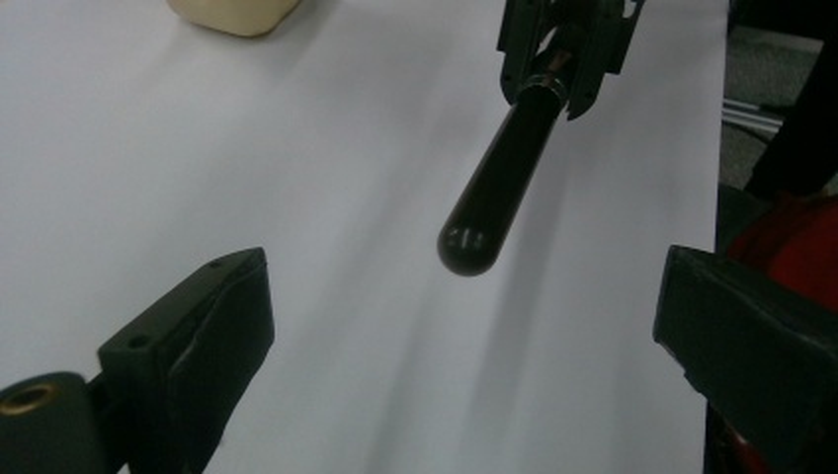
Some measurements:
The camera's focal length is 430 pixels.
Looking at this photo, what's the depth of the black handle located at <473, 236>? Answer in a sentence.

It's about 0.108 meters away.

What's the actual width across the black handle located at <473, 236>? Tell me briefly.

About 0.015 meters across.

